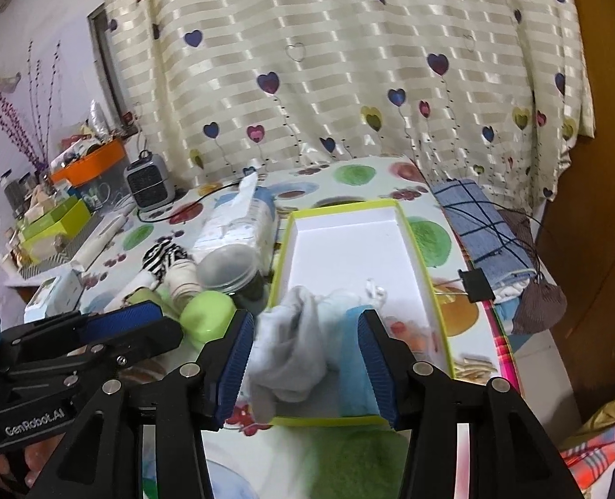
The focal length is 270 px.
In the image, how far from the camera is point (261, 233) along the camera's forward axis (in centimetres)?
32.5

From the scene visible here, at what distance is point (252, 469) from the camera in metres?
0.161

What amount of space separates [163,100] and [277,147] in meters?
0.359

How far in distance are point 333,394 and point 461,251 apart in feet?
0.767

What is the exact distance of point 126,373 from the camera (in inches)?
9.71

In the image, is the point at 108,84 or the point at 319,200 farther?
the point at 108,84

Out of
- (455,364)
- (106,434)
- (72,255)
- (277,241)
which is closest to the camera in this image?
(106,434)

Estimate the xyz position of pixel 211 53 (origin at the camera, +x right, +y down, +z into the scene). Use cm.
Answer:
(-24.7, -50.8, 54.2)

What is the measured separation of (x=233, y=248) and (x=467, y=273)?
0.267 m

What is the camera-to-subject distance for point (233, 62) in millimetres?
572

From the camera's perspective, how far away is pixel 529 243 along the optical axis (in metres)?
0.538

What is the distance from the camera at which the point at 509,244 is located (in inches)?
20.71

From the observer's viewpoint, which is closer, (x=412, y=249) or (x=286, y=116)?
(x=412, y=249)

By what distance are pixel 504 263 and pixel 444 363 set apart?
0.463 metres

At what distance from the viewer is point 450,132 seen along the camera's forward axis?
0.648 metres

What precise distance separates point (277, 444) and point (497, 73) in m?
0.900

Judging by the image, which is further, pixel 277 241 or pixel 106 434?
pixel 277 241

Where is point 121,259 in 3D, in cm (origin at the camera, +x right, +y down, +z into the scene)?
(-36.8, 2.1, 45.4)

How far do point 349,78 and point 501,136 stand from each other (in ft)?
1.543

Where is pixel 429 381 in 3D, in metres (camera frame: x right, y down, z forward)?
(0.037, 0.040, 0.069)

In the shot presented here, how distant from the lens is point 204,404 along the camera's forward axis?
65 mm

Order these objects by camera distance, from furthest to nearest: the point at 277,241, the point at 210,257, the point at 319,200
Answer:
the point at 319,200, the point at 277,241, the point at 210,257

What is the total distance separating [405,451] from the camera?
0.496 feet
